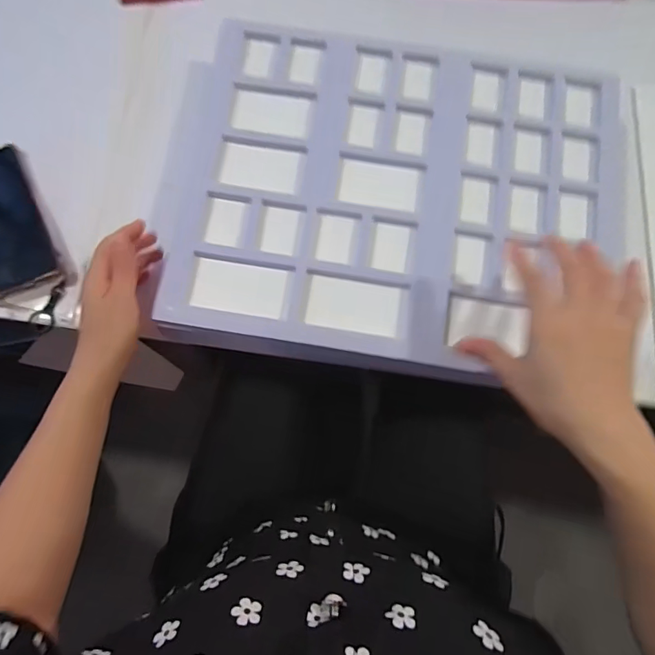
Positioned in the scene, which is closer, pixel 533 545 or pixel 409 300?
pixel 409 300

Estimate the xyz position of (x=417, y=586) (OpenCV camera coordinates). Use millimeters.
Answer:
(52, 152, 269)

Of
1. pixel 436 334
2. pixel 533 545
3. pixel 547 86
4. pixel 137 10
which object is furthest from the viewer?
pixel 533 545

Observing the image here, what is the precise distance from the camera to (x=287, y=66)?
542 mm

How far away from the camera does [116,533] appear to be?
37.26 inches

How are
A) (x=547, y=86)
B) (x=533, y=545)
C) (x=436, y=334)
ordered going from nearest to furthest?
(x=436, y=334), (x=547, y=86), (x=533, y=545)

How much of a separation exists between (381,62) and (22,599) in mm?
609

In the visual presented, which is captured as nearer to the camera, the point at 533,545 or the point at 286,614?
the point at 286,614

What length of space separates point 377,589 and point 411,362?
223 mm

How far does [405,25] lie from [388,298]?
423 millimetres

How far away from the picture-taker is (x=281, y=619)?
9.81 inches

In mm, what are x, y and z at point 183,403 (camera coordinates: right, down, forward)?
(-308, 164, 995)

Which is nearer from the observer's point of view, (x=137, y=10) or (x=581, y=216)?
(x=581, y=216)

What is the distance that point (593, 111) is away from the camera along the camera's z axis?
21.38 inches

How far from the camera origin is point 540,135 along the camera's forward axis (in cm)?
52.7

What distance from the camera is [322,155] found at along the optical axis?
0.51 metres

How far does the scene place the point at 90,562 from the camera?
916 millimetres

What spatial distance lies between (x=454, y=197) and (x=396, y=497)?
330mm

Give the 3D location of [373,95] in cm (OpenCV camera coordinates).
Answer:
(4.7, -24.3, 53.0)

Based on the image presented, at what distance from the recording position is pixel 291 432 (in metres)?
0.53

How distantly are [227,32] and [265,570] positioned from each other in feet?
1.82

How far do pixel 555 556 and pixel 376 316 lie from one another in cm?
103.0

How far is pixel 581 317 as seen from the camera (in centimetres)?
35.3
